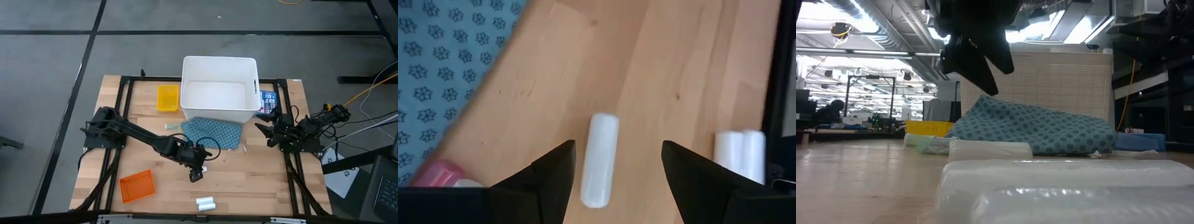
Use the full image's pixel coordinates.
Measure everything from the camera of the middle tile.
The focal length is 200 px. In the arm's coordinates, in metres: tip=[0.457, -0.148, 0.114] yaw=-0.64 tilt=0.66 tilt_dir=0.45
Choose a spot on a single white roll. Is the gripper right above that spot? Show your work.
Single white roll: at (600, 159)
Where the gripper would land: (576, 154)
Gap right in the picture ~ 0.019 m
Gap up in the picture ~ -0.005 m
Picture right, in the arm's axes = (cos(yaw), sin(yaw)) = (cos(-0.64), sin(-0.64)) = (0.802, -0.597)
Picture up, in the arm's axes = (-sin(yaw), cos(yaw)) = (0.597, 0.802)
Move = gap right * picture right + gap up * picture up = 0.019 * (0.802, -0.597) + (-0.005) * (0.597, 0.802) = (0.012, -0.015) m
Goal = tip + move = (0.457, -0.148) + (0.012, -0.015) = (0.469, -0.163) m
Length of the move = sqrt(0.012**2 + (-0.015)**2) = 0.019 m
Lined up (within 0.02 m)? 0.019 < 0.02, so yes
